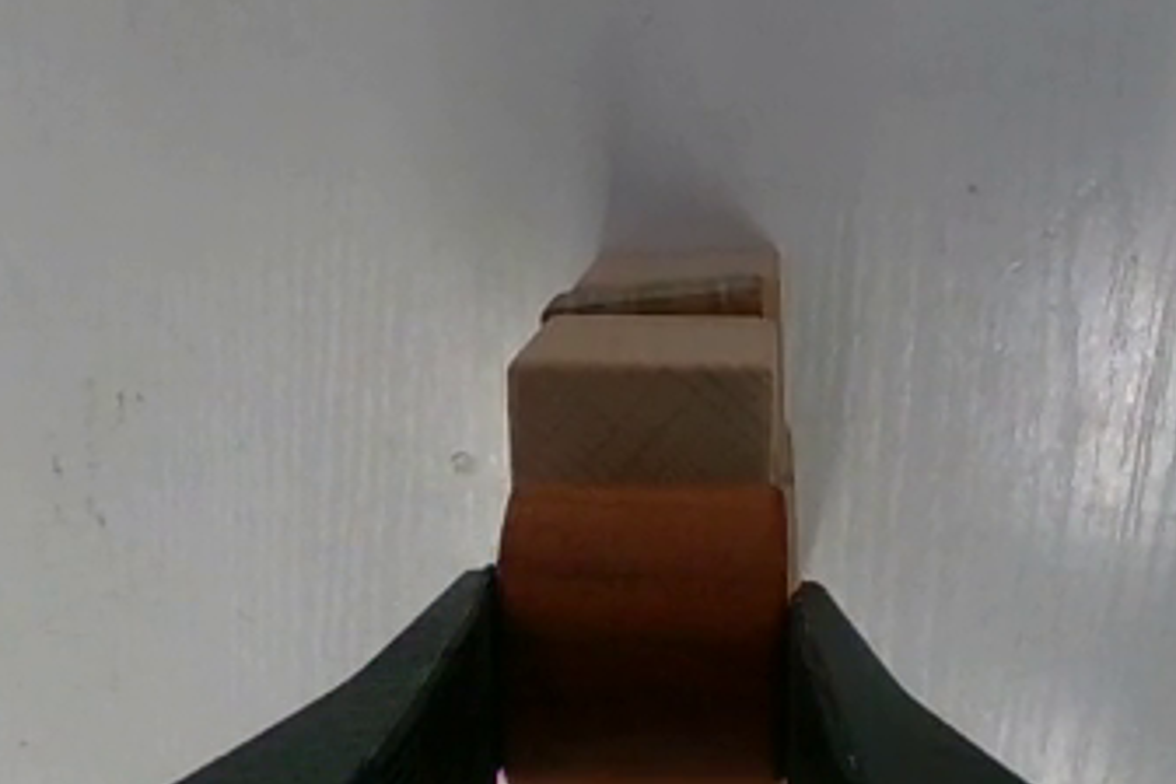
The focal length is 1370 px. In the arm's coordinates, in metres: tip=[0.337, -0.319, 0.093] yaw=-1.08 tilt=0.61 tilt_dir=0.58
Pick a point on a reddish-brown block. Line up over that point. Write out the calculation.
Reddish-brown block: at (642, 638)
Where the gripper would land: (644, 605)
Offset right in the picture ≈ 0.000 m
Offset up in the picture ≈ -0.001 m
Picture right, in the arm's axes = (cos(yaw), sin(yaw)) = (cos(-1.08), sin(-1.08)) = (0.471, -0.882)
Picture up, in the arm's axes = (-sin(yaw), cos(yaw)) = (0.882, 0.471)
Move = offset right · picture right + offset up · picture up = 0.000 · (0.471, -0.882) + (-0.001) · (0.882, 0.471) = (-0.001, 0.000) m
New position = tip + move = (0.337, -0.319) + (-0.001, 0.000) = (0.336, -0.319) m
Distance to move = √((-0.001)² + 0.000²) = 0.001 m
Lined up already (within 0.02 m)? 0.001 < 0.02, so yes
